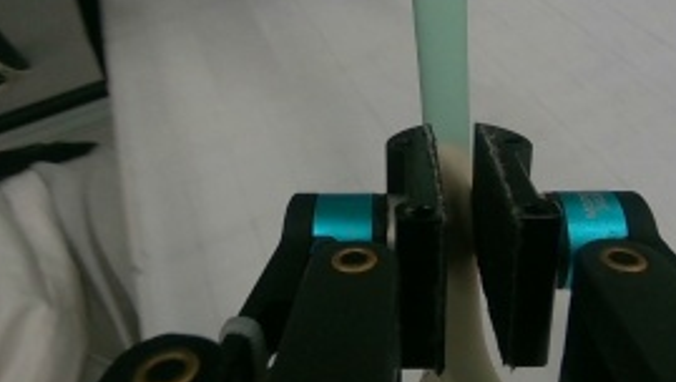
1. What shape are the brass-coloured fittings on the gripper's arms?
They are round, like small rings.
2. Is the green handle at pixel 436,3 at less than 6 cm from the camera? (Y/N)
N
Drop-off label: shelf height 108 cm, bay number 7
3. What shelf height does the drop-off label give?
The label gives a shelf height of 108 cm.
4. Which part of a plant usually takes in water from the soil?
The roots
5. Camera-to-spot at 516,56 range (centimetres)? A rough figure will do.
27 cm
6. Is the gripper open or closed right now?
It is partly open, with a narrow gap between its two jaws.
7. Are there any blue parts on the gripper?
Yes, there are shiny blue parts on both sides of the gripper.
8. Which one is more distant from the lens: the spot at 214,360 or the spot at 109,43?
the spot at 109,43
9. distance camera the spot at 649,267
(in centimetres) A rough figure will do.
7 cm
